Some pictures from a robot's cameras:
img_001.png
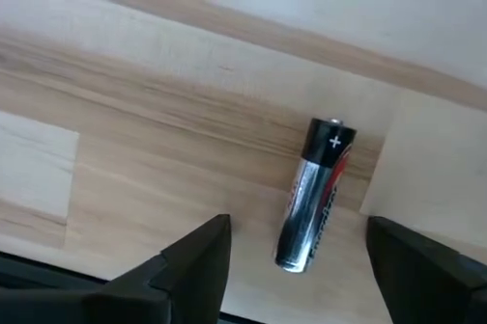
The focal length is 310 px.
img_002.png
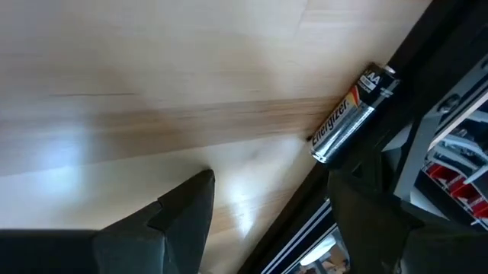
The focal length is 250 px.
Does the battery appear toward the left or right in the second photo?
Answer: Right.
